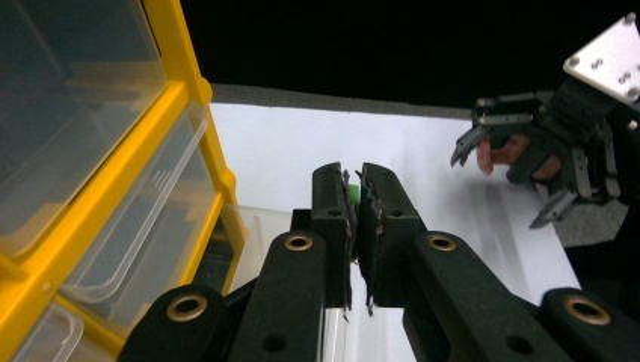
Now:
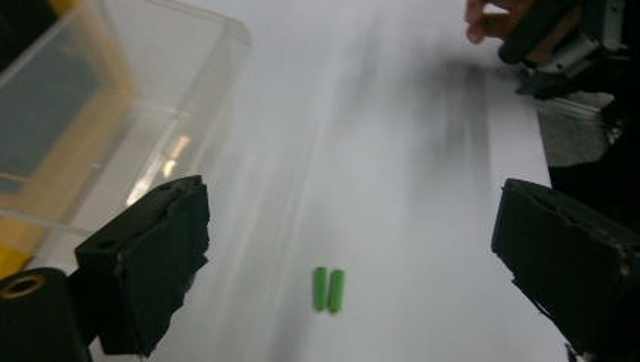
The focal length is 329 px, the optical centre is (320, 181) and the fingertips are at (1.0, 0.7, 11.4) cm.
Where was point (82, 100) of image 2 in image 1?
[228, 268]
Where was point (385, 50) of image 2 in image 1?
[420, 181]
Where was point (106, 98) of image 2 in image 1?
[235, 265]
